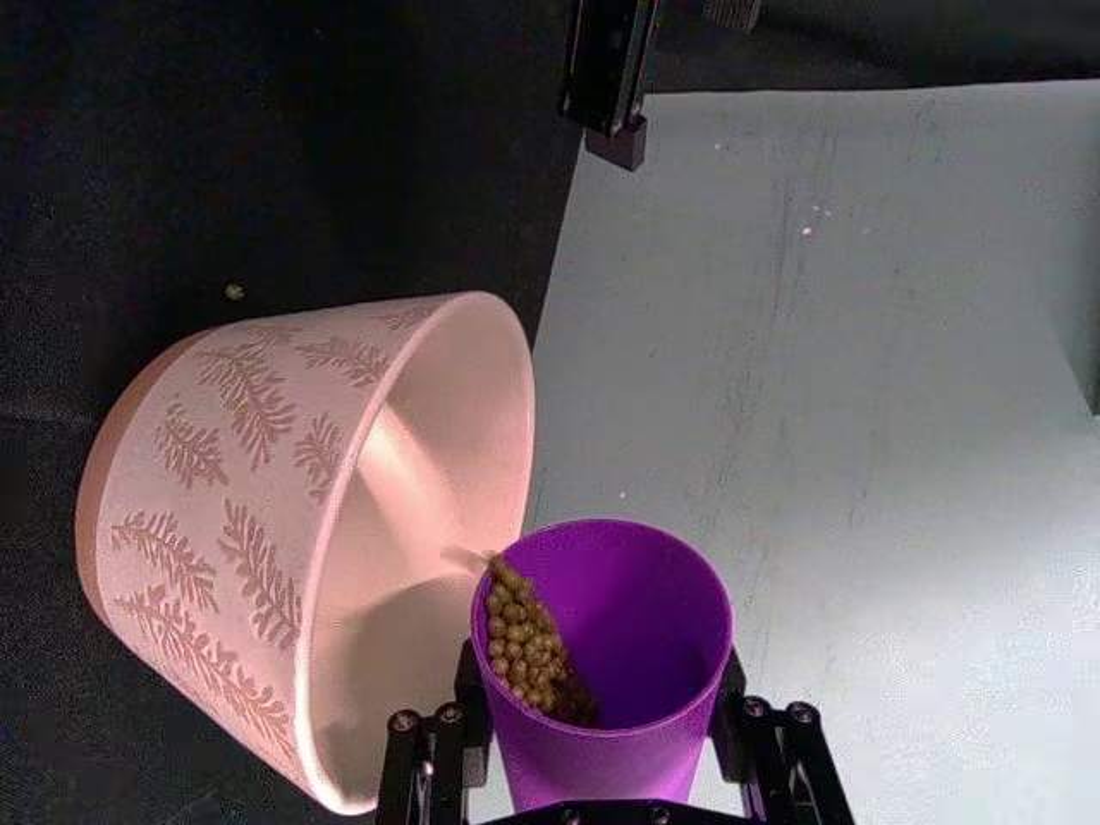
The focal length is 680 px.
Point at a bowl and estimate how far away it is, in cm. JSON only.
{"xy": [260, 514], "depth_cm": 12.8}
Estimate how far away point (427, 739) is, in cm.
13.3
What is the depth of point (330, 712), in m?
0.191
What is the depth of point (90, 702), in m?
0.175
